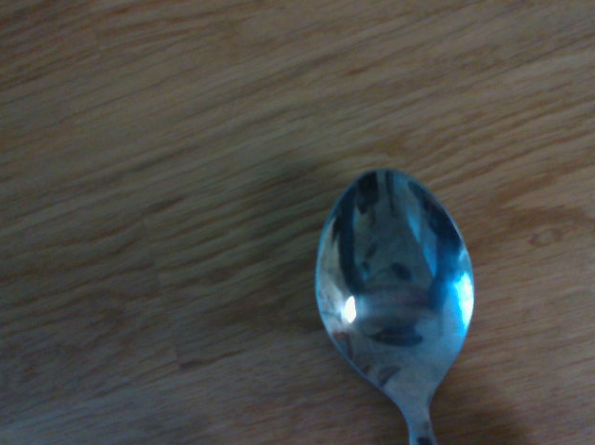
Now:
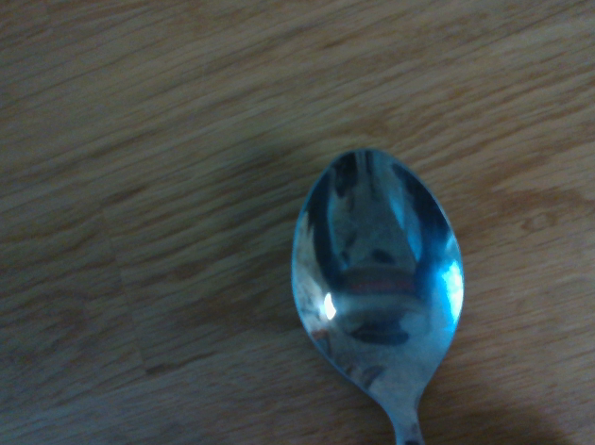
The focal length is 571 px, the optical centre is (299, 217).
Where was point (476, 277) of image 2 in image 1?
[486, 287]
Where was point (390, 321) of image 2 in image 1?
[405, 326]
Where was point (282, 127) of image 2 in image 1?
[309, 146]
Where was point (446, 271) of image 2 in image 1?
[457, 281]
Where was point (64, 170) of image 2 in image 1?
[110, 181]
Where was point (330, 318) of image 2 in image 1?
[350, 321]
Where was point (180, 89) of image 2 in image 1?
[216, 109]
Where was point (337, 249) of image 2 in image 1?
[358, 259]
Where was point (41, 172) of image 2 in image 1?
[88, 182]
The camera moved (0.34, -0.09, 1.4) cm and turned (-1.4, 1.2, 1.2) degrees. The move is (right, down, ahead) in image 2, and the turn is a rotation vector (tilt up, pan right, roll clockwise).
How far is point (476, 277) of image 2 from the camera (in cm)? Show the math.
In image 1: (486, 287)
Lens distortion: small
Without the rotation = (486, 287) rotated by (1.4, -1.2, -1.2) degrees = (474, 269)
Disparity in y = 269 - 277 = -8 px, too small to triangulate
Depth by eye ≈ 15.3 cm
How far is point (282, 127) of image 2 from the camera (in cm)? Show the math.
In image 1: (309, 146)
Lens distortion: small
Without the rotation = (309, 146) rotated by (1.4, -1.2, -1.2) degrees = (295, 132)
Disparity in x = 295 - 282 = 13 px
Pixels from centre = 295 - 299 = -4 px
Depth = (focal length * move right - pixels from centre * move ahead) / disparity = (571 * 0.34 - (-4) * 1.4) / 13 = (194.14 - (-5.6)) / 13 = 199.74 / 13 = 15.4 cm
